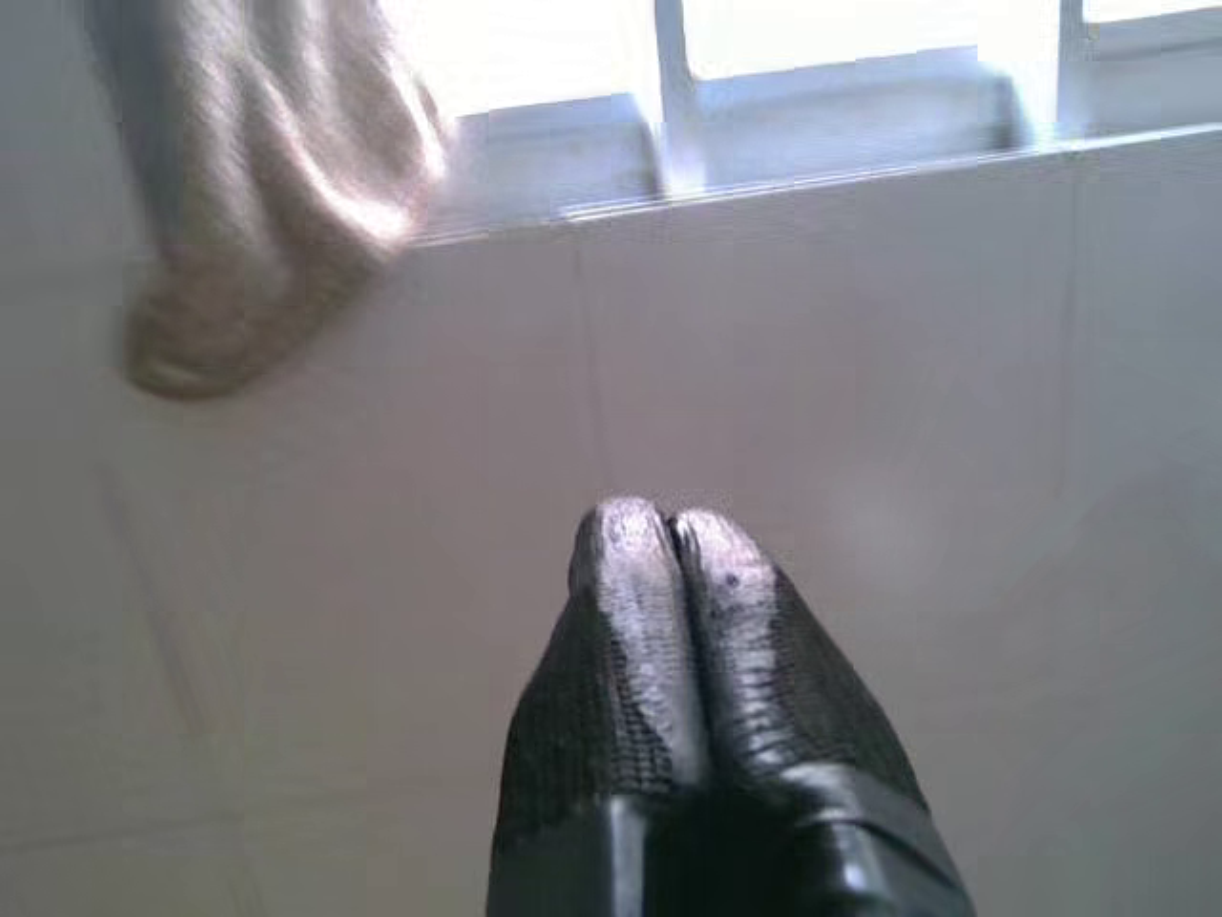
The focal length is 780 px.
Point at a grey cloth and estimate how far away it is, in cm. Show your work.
Pixel: (281, 125)
Edge pixels: (144, 199), (443, 164)
Size in the image = √((443 − 144)² + (199 − 164)²) = 301 px
Physical size ≈ 10.4 cm
Distance = focal length × physical size ÷ size in the image = 780 × 10.4 ÷ 301 = 27.0 cm
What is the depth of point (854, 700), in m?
0.064
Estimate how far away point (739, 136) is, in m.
0.329
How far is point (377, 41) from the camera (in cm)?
29.3
